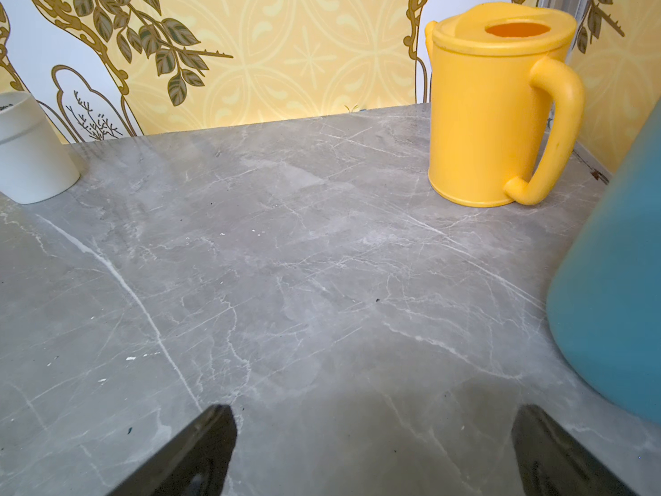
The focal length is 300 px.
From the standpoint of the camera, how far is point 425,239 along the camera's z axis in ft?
0.796

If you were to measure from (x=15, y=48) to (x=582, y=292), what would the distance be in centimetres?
65.7

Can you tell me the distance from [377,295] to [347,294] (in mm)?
22

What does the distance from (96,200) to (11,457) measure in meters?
0.249

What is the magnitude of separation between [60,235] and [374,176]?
31.9 centimetres

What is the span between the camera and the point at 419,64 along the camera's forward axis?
1.343 feet

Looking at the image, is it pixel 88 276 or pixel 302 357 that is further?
pixel 88 276

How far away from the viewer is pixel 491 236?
23.2 centimetres

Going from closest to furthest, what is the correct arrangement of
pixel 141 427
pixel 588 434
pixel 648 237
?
pixel 648 237, pixel 588 434, pixel 141 427

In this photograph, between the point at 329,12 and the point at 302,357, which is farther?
the point at 329,12

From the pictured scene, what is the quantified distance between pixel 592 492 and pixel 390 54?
17.97 inches

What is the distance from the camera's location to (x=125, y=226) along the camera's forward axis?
0.328 metres

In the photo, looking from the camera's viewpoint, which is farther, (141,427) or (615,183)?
(141,427)

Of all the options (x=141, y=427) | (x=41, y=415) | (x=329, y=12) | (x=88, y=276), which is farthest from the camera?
(x=329, y=12)

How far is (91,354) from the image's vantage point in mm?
230

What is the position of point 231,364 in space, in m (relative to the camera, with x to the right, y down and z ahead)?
(-0.062, 0.070, 0.202)

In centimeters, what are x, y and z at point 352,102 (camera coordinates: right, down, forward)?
(3.5, -20.1, 44.7)

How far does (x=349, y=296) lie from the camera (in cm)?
21.9

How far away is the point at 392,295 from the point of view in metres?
0.213

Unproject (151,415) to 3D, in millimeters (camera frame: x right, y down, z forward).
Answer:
(-104, 92, 192)

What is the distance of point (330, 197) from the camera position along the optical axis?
0.303m

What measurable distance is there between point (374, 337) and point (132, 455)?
5.81 inches

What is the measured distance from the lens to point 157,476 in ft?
0.239
